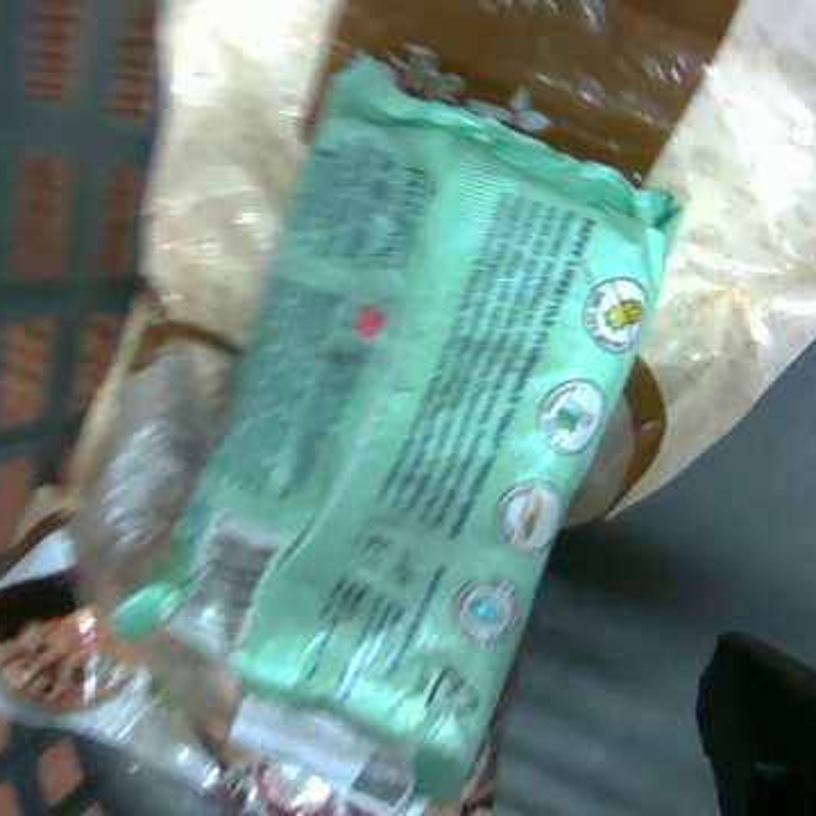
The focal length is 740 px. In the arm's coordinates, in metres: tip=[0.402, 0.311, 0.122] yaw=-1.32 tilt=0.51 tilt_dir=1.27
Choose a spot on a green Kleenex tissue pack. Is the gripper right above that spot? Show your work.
Green Kleenex tissue pack: at (468, 270)
Going straight down, the gripper lands at: (415, 552)
Error right in the picture ~ 0.004 m
Error up in the picture ~ 0.051 m
Picture right, in the arm's axes = (cos(yaw), sin(yaw)) = (cos(-1.32), sin(-1.32)) = (0.248, -0.969)
Picture up, in the arm's axes = (-sin(yaw), cos(yaw)) = (0.969, 0.248)
Move = error right * picture right + error up * picture up = 0.004 * (0.248, -0.969) + 0.051 * (0.969, 0.248) = (0.050, 0.009) m
Goal = tip + move = (0.402, 0.311) + (0.050, 0.009) = (0.452, 0.320) m
Length of the move = sqrt(0.050**2 + 0.009**2) = 0.051 m
Lined up (within 0.02 m)? 0.051 >= 0.02, so no
